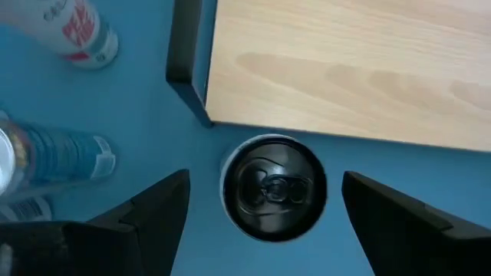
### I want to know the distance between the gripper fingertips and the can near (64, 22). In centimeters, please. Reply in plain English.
Straight-line range from the fingertips to the can near (64, 22): 19.4 centimeters.

